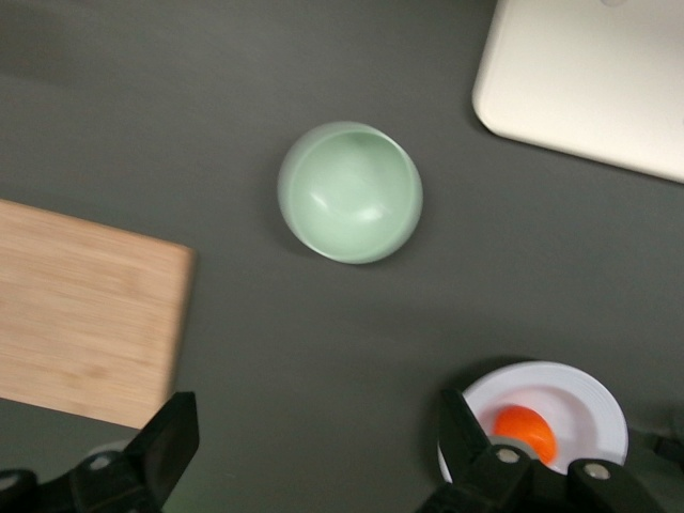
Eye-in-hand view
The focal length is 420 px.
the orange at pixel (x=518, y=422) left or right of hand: right
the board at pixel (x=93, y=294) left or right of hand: left
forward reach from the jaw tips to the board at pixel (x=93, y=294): 31.5 cm
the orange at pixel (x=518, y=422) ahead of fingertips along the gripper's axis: 30.5 cm
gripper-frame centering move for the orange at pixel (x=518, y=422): right 21.3 cm / down 15.4 cm
